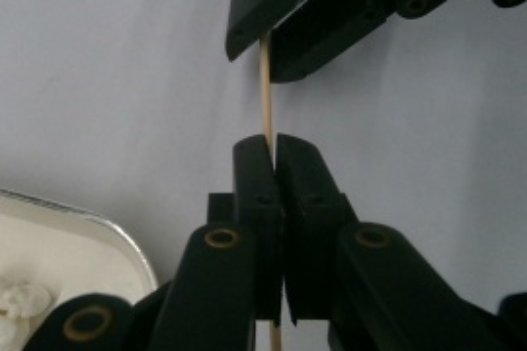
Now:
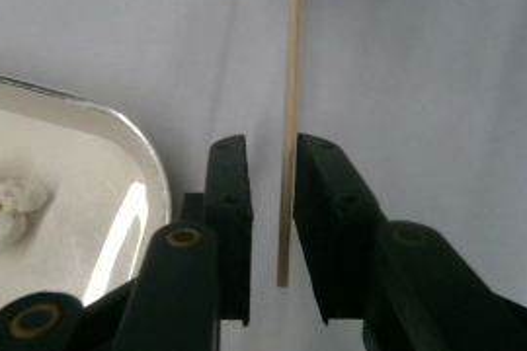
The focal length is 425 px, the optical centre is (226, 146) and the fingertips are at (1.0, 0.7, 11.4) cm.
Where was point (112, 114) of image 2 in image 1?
[108, 225]
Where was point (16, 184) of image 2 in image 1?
[21, 290]
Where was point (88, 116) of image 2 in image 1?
[87, 226]
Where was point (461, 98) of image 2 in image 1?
[437, 192]
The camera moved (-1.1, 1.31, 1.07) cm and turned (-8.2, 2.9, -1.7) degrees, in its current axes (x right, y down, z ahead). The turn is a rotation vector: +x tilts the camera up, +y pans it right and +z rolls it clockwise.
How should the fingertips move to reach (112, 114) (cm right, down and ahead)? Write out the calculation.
Same point in image 1: (108, 225)
Lens distortion: small
Without the rotation = (108, 225) rotated by (8.2, -2.9, 1.7) degrees = (85, 160)
Shift in y = 160 − 114 = 46 px
Pixels from centre = 160 − 146 = 14 px
Depth = (focal length × move down − pixels from centre × move ahead) / shift = (425 × 1.31 − 14 × 1.07) / 46 = (556.75 − 14.98) / 46 = 541.77 / 46 = 11.8 cm
Right of the camera = (x − centre x) × depth / focal length = (112 − 226) × 11.8 / 425 = -3.2 cm
Down from the camera = (y − centre y) × depth / focal length = (114 − 146) × 11.8 / 425 = -0.9 cm
Offset = (right, down, depth) − fingertips = (-3.2, -0.9, 11.8) − (1.0, 0.7, 11.4) = (-4.2, -1.6, 0.4) cm
Between the fingers? maybe
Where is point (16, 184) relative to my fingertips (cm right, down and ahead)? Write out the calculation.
Same point in image 1: (21, 290)
Lens distortion: small
Without the rotation = (21, 290) rotated by (8.2, -2.9, 1.7) degrees = (-1, 221)
Shift in y = 221 − 184 = 37 px
Pixels from centre = 221 − 146 = 75 px
Depth = (focal length × move down − pixels from centre × move ahead) / shift = (425 × 1.31 − 75 × 1.07) / 37 = (556.75 − 80.25) / 37 = 476.5 / 37 = 12.9 cm
Right of the camera = (x − centre x) × depth / focal length = (16 − 226) × 12.9 / 425 = -6.4 cm
Down from the camera = (y − centre y) × depth / focal length = (184 − 146) × 12.9 / 425 = 1.2 cm
Offset = (right, down, depth) − fingertips = (-6.4, 1.2, 12.9) − (1.0, 0.7, 11.4) = (-7.4, 0.5, 1.5) cm
Between the fingers? no
